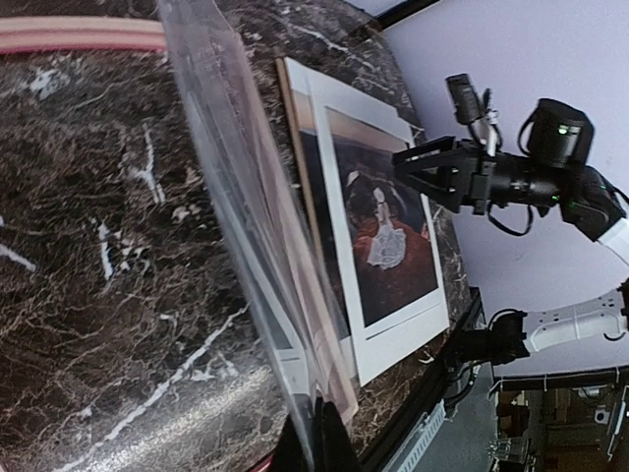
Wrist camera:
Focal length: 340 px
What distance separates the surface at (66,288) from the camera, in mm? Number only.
185
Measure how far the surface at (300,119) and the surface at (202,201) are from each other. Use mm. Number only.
171
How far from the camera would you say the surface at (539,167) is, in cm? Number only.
31.3
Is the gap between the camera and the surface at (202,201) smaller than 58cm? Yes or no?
Yes.
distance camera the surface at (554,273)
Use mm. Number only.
632
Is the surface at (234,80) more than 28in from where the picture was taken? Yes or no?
No.
